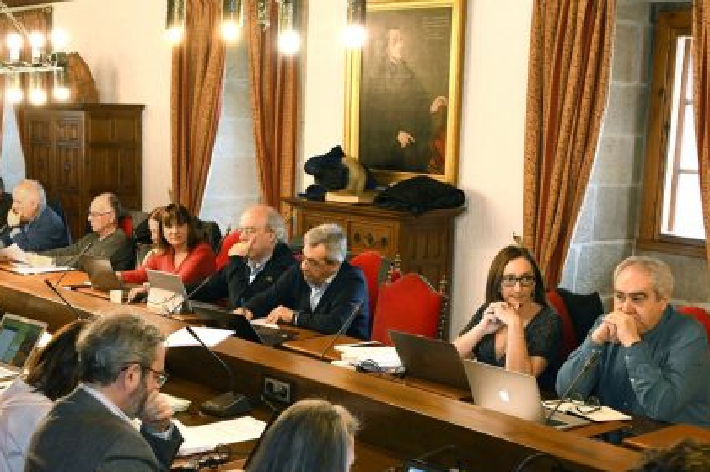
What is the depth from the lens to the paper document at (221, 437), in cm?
368.8
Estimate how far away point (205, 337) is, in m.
4.344
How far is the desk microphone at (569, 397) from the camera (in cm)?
402.3
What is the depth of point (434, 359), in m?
4.250
